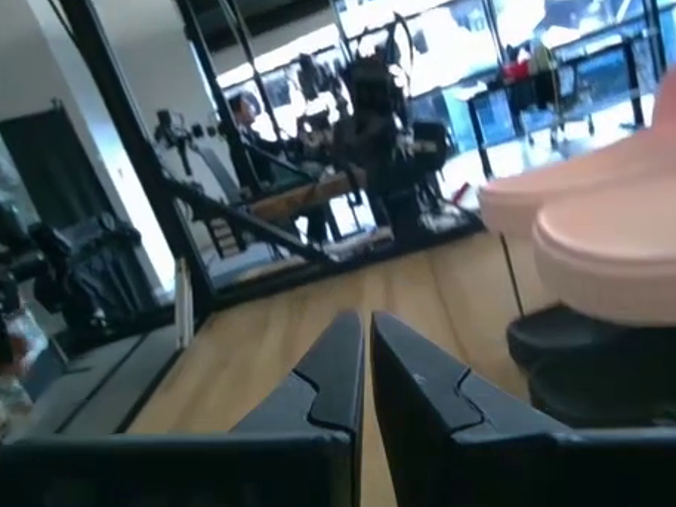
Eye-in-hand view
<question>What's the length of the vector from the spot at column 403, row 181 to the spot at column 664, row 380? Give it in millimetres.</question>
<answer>roughly 468 millimeters</answer>
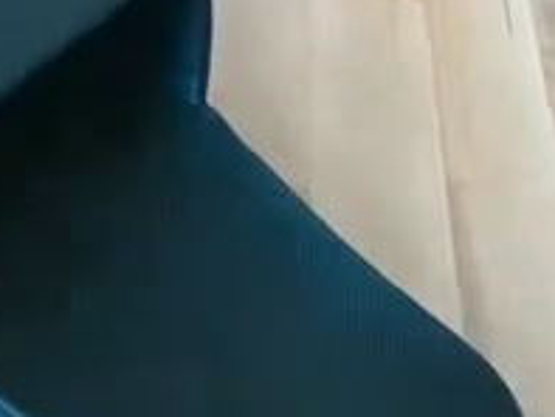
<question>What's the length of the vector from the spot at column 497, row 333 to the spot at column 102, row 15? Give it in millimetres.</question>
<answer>roughly 127 millimeters</answer>
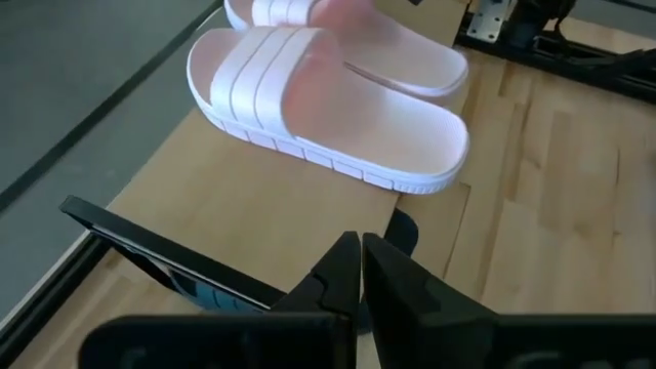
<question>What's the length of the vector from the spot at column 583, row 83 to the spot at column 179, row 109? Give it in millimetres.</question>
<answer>roughly 1561 millimeters</answer>
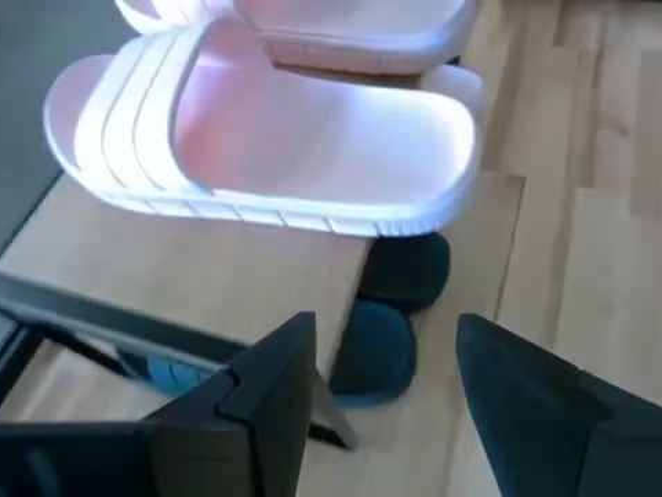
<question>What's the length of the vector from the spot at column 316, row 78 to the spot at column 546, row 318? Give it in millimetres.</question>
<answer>roughly 245 millimeters</answer>
